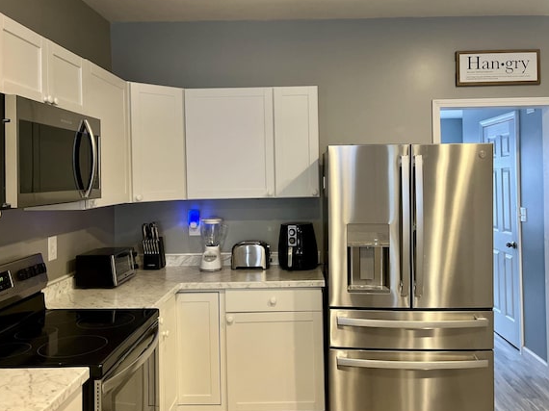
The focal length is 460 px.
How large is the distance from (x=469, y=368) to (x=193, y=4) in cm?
269

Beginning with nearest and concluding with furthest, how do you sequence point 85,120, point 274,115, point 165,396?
point 85,120 < point 165,396 < point 274,115

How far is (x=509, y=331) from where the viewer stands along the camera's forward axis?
4005 mm

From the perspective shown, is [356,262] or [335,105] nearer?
[356,262]

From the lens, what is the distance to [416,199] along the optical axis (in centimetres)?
240

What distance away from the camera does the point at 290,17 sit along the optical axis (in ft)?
10.5

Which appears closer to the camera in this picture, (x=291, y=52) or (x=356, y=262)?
(x=356, y=262)

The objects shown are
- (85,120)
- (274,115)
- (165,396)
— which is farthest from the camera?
(274,115)

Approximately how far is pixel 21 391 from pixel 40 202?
68cm

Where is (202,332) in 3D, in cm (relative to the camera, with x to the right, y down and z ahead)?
(-42, 75, 271)

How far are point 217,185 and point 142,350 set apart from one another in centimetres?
126

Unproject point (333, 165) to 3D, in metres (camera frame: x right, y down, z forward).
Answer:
(0.32, -0.22, 2.48)

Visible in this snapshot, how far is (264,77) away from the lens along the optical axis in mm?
3254

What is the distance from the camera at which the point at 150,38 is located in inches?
130

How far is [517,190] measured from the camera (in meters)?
3.80

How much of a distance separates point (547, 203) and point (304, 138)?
1811mm

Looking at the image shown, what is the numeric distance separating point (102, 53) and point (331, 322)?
92.1 inches

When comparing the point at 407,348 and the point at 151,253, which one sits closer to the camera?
the point at 407,348

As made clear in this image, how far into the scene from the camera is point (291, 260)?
2967 millimetres

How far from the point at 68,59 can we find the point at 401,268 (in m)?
1.91

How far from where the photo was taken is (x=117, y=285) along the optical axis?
2661 mm

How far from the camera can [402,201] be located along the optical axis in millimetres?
2423

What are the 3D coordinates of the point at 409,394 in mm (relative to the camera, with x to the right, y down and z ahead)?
(716, 999, 2420)
